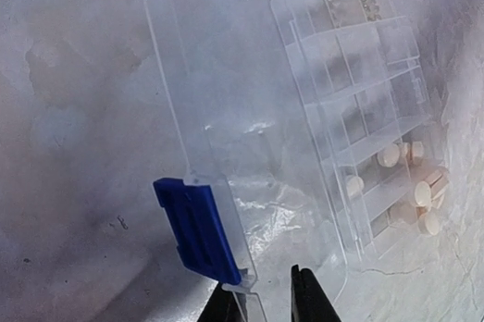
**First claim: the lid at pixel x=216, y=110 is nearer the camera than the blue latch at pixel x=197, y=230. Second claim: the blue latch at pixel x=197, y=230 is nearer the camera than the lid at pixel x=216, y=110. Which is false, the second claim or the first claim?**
The first claim.

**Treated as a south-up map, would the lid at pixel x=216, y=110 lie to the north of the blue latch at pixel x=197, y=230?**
No.

